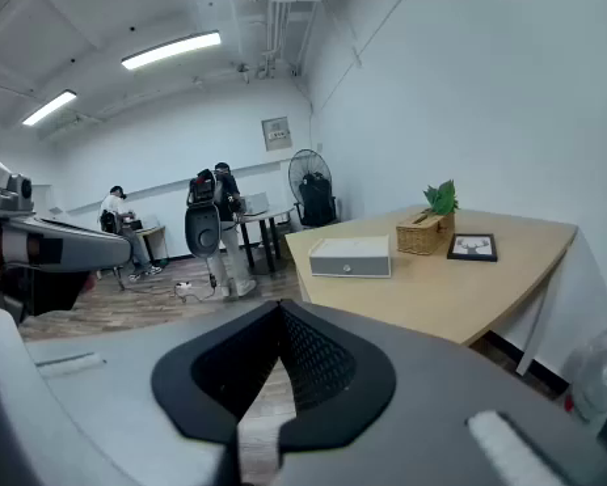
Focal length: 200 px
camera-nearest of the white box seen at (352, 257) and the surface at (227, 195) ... white box seen at (352, 257)
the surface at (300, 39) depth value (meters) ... 1.95
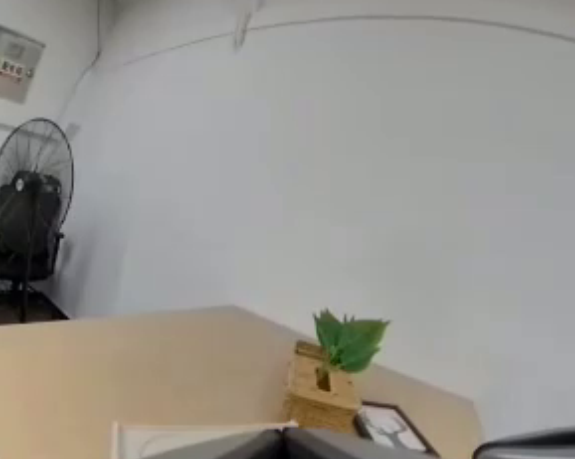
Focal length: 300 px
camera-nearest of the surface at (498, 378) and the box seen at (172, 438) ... box seen at (172, 438)
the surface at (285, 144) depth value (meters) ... 1.29
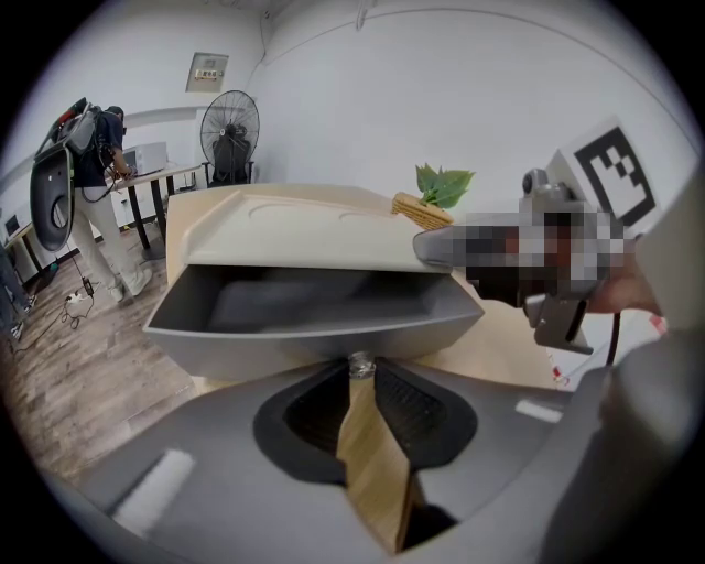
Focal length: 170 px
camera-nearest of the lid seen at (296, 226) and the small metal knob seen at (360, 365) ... small metal knob
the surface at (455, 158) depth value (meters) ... 0.63
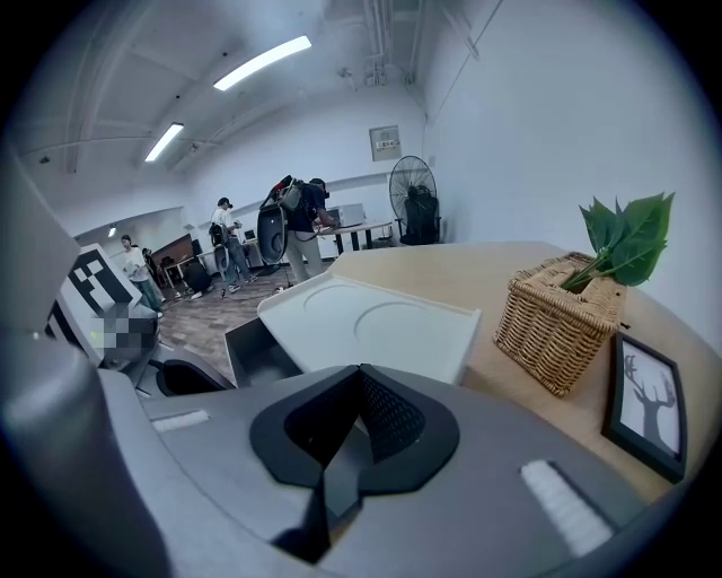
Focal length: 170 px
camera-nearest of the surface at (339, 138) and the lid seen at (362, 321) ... lid seen at (362, 321)
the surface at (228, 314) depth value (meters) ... 1.94
